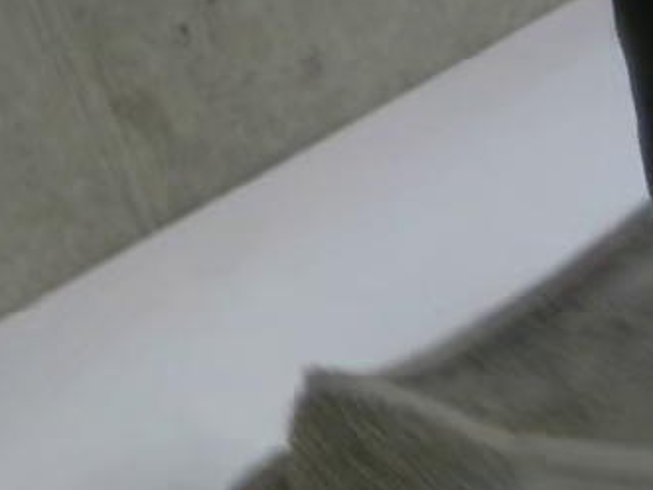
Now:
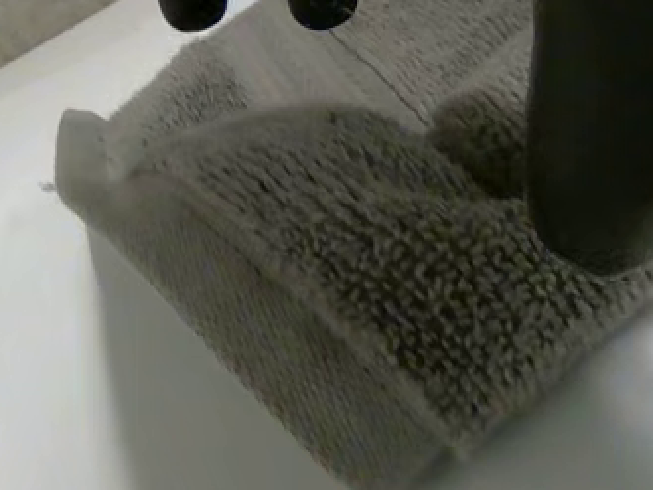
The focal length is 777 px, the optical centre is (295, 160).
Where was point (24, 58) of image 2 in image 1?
out of view
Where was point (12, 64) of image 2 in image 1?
out of view
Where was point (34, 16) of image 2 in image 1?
out of view
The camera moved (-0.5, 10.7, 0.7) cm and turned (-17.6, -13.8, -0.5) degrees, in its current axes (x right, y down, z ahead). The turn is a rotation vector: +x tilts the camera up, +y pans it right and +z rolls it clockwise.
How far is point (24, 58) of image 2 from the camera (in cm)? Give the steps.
Same point in image 1: out of view, so can't triangulate
Depth by eye ≈ 63.0 cm
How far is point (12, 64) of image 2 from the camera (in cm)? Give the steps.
Same point in image 1: out of view, so can't triangulate
Depth by eye ≈ 62.8 cm
